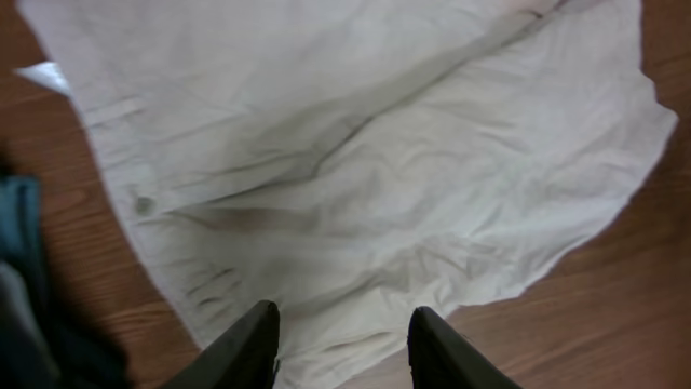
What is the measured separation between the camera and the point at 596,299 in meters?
0.392

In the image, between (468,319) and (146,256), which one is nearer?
(146,256)

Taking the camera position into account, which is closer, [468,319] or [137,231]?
[137,231]

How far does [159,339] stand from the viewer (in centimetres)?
34.7

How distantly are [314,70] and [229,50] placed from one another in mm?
81

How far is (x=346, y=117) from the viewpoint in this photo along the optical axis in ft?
1.127

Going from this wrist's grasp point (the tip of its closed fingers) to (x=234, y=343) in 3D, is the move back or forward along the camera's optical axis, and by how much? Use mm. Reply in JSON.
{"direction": "back", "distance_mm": 27}

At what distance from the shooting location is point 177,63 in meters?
0.323

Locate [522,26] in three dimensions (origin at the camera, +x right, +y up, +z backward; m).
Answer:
(0.177, 0.171, -0.352)

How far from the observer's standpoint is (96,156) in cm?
32.4

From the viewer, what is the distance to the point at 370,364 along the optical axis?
14.67 inches

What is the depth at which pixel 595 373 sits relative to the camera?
1.315 feet

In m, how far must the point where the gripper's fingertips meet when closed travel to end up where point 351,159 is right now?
0.262

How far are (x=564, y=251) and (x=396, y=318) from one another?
0.198 metres

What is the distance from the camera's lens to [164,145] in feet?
1.079

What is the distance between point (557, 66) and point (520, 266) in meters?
0.213

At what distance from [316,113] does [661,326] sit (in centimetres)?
46.1

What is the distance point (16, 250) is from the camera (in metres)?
0.292

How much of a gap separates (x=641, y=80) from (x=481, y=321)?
0.311 m

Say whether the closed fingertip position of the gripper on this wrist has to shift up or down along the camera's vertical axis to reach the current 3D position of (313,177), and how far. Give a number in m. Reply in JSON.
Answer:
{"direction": "up", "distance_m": 0.051}

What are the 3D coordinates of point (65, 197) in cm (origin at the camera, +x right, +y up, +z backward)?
(-26.4, -0.1, -32.4)

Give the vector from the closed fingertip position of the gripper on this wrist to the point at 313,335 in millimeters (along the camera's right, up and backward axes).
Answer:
(-34, -111, -268)

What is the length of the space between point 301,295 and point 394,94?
0.222m

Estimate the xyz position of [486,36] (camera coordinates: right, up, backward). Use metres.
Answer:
(0.140, 0.160, -0.349)
